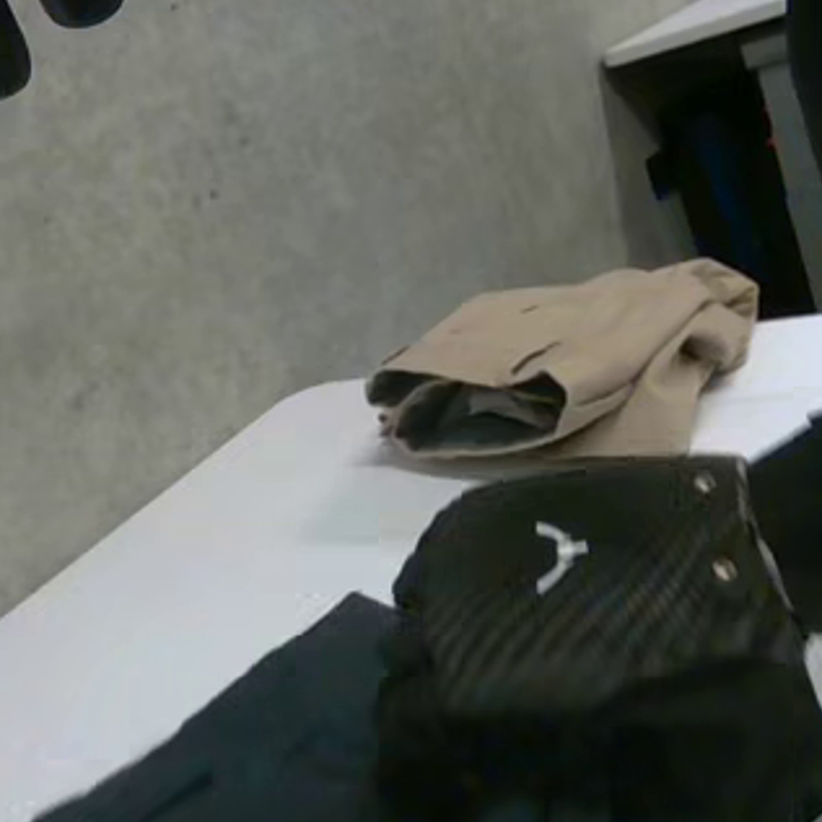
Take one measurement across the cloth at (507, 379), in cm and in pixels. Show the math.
Actual size ≈ 25.3 cm
Opposite edges: (369, 398), (747, 348)
Size in pixels = √((747 − 369)² + (398 − 348)²) = 381 px
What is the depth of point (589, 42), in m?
1.719
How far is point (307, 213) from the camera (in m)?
1.076
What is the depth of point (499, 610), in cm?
27.3
